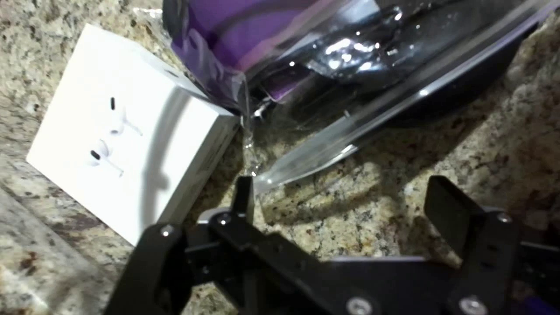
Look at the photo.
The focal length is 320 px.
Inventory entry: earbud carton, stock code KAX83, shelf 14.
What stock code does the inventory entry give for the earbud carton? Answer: The stock code is KAX83.
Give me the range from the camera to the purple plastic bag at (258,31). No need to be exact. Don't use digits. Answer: sixteen centimetres
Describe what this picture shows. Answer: A black gripper is over a speckled stone surface that holds a white box with earbuds pictured on it and a shiny clear and purple plastic package.
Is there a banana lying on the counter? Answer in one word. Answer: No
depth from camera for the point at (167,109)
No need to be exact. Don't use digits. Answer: nineteen centimetres
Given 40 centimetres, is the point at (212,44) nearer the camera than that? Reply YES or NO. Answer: YES
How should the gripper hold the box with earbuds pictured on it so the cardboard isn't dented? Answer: Gently, by its sides
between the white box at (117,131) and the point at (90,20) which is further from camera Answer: the point at (90,20)
